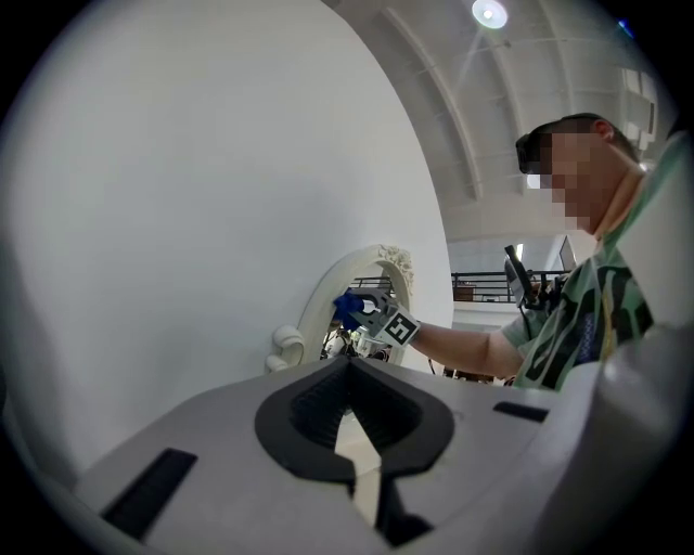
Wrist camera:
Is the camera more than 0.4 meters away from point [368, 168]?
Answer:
yep
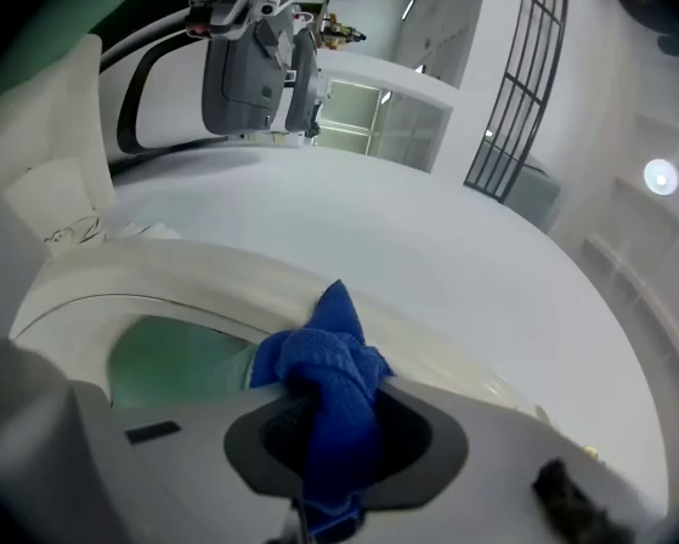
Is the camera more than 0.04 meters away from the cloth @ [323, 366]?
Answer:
yep
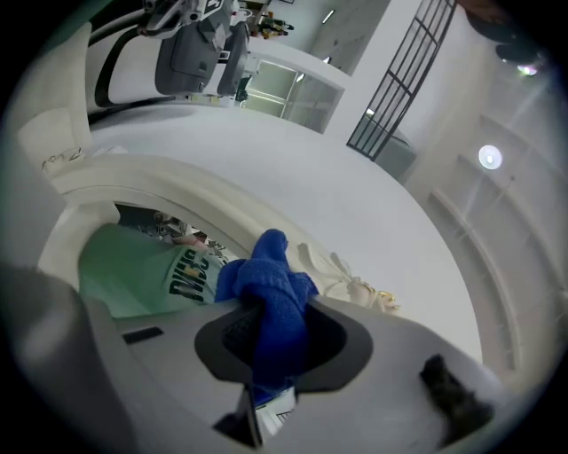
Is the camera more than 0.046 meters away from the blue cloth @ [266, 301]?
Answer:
yep
